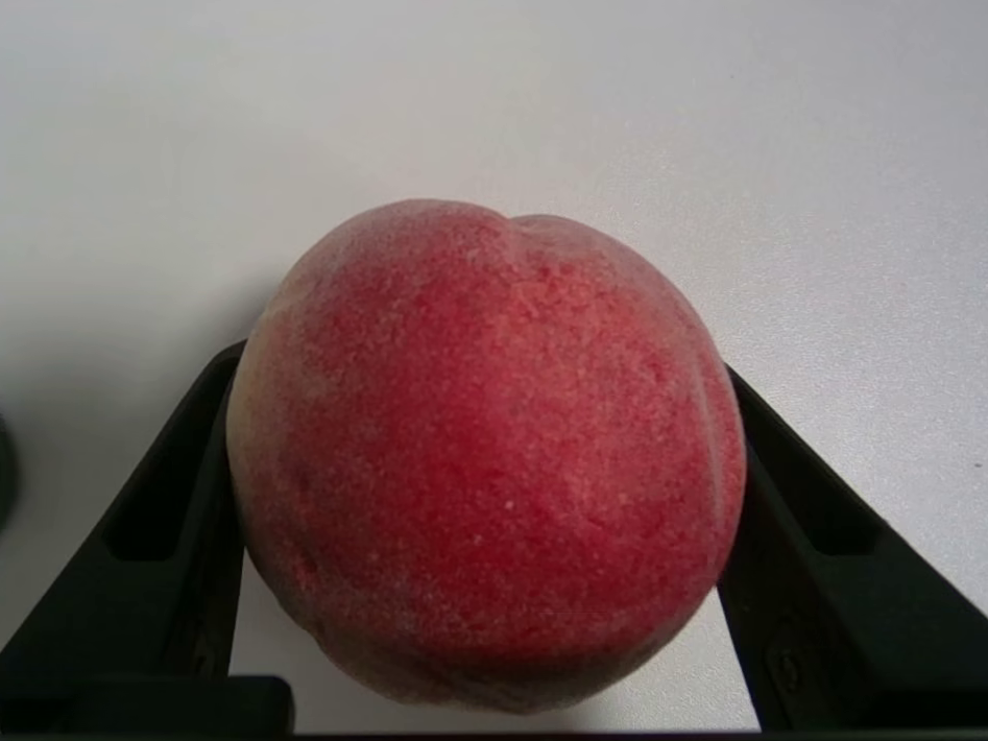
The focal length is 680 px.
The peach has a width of 0.060 m.
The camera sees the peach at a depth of 0.067 m.
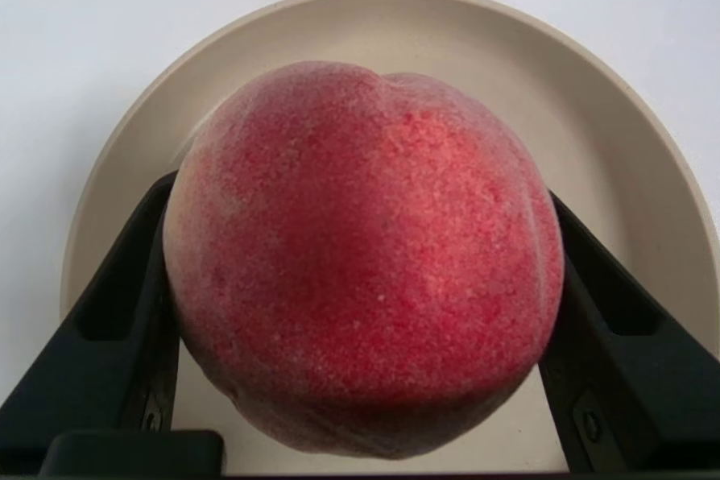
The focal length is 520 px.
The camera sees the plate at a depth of 0.200 m.
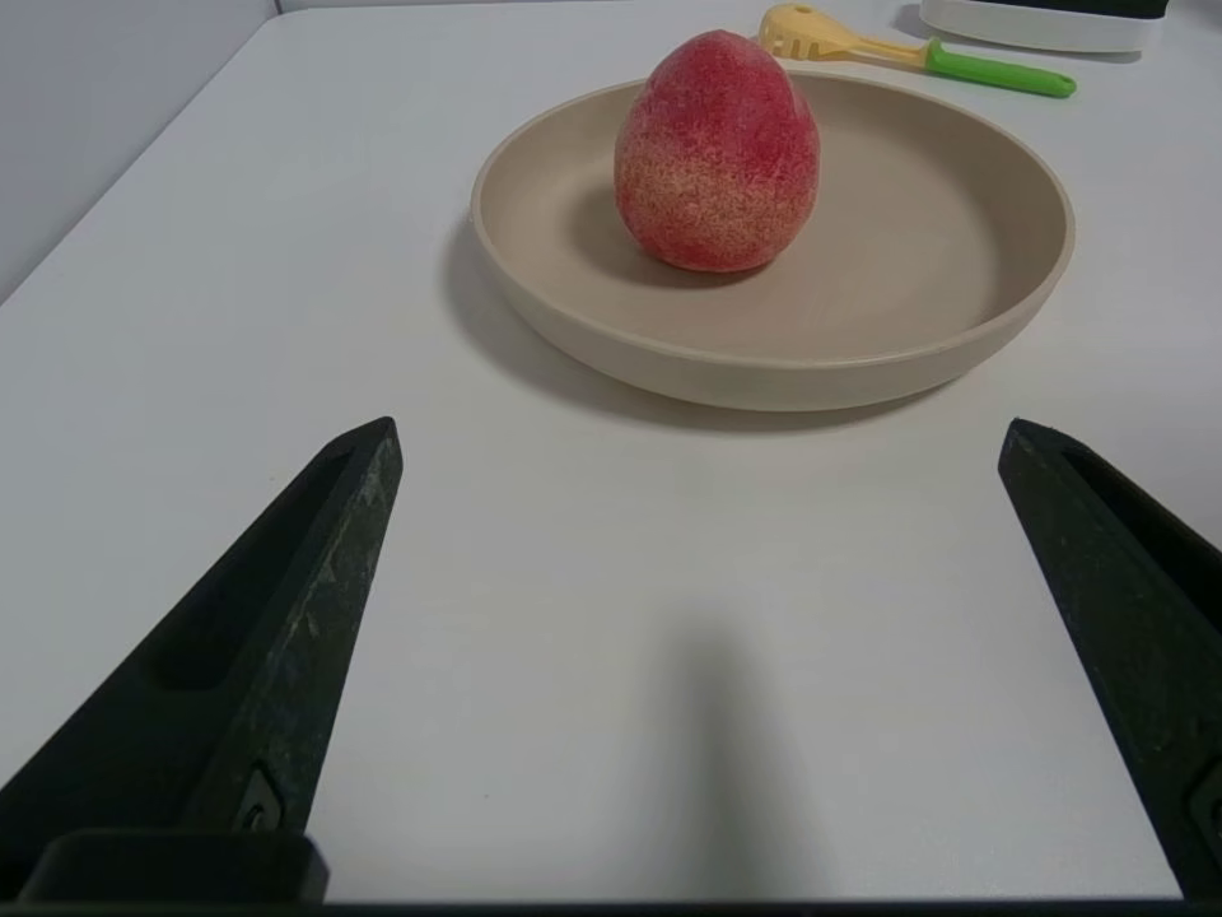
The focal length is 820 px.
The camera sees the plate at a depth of 0.300 m.
